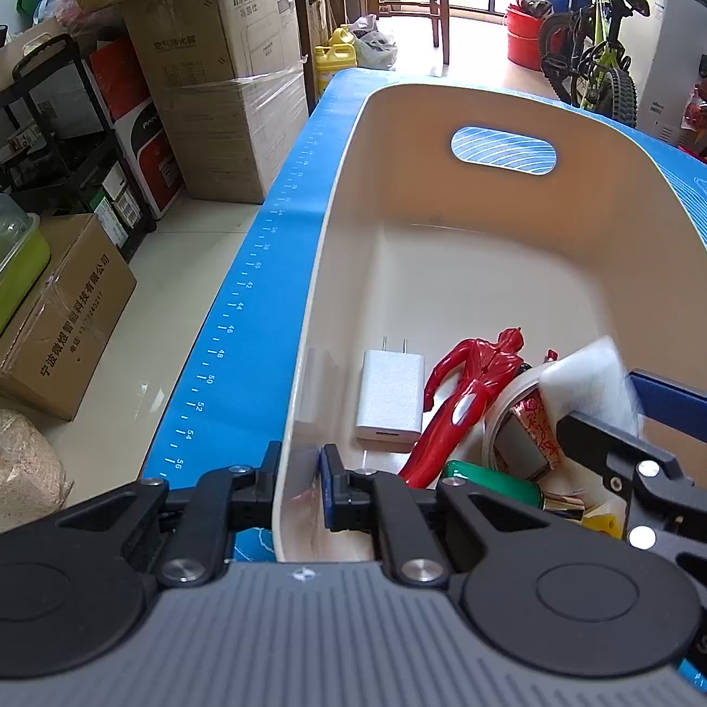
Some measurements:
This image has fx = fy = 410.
Operator: To slip past the tape roll without contact, should the gripper travel along the right or left part of the frame?
A. right
B. left
Robot: B
Operator: Would nudging the white charger leftward in the camera's view give it more room from the tape roll?
A. yes
B. no
Robot: A
